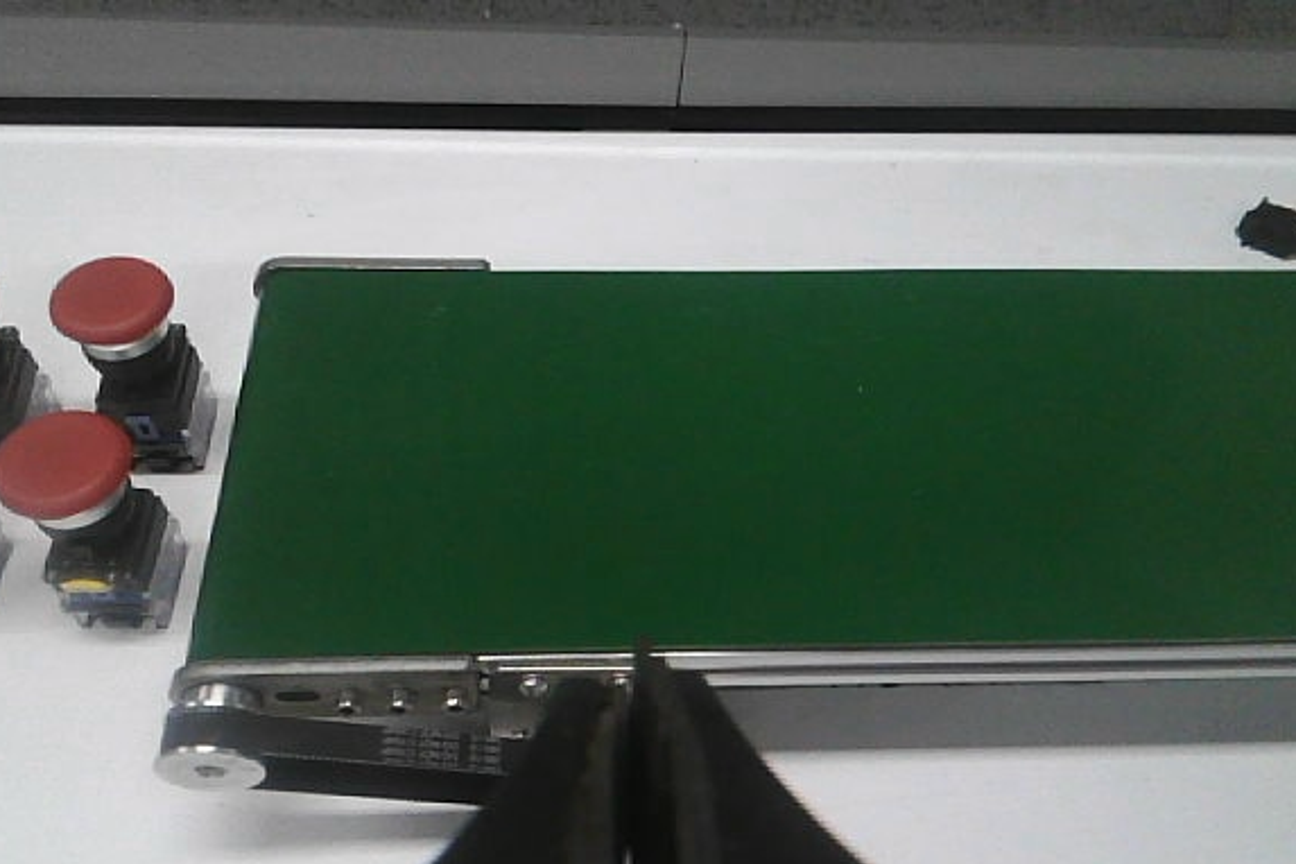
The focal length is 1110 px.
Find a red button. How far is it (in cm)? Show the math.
Location: (111, 299)
Edge pixels: (50, 300), (173, 300)
Size in pixels = 173 - 50 = 123 px
True size: about 3.9 cm
Distance from the camera = focal length * true size / size in pixels = 1110 * 3.9 / 123 = 35.2 cm
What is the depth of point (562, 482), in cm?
34.1
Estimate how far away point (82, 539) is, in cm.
34.2
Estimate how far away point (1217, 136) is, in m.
0.569
